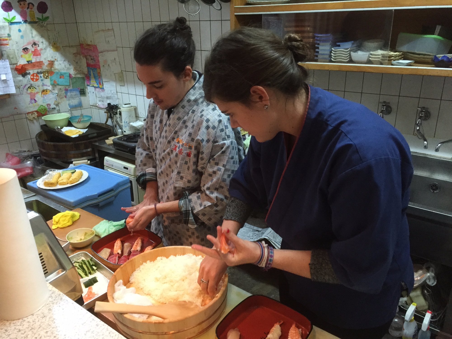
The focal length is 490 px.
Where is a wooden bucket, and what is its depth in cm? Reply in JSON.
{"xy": [65, 147], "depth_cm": 315.9}
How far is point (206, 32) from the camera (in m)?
2.814
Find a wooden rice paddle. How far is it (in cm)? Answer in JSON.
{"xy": [151, 310], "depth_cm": 138.2}
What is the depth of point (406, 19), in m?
2.135
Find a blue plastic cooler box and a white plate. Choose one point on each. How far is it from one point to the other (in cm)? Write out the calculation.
Blue plastic cooler box: at (93, 193), depth ~ 223.4 cm
White plate: at (58, 186), depth ~ 225.8 cm
Offset in the image plane ~ 17.1 cm
Depth offset = 225.8 - 223.4 = 2.4 cm
Distance = sqrt(offset in the image plane**2 + depth offset**2) = sqrt(17.1**2 + 2.4**2) = 17.3 cm
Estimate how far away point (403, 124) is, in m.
2.375
